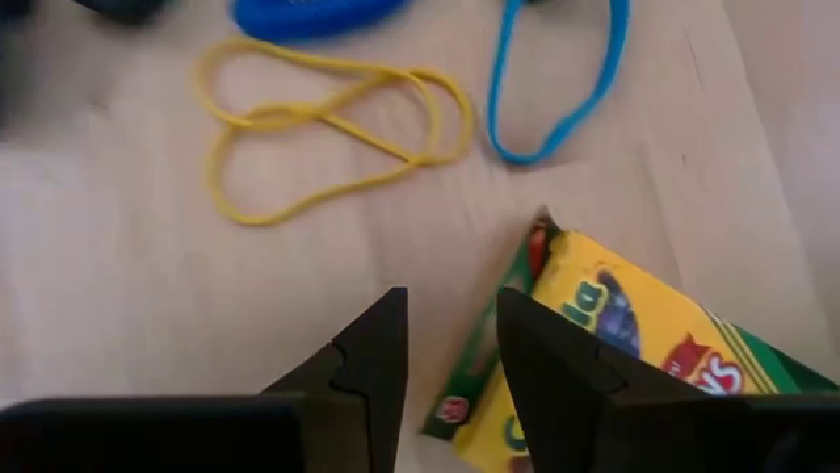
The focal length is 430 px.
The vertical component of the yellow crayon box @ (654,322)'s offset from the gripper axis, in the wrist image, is 1.0 cm down.
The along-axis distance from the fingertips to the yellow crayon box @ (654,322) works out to 0.8 cm.
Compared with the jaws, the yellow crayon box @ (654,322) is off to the right.
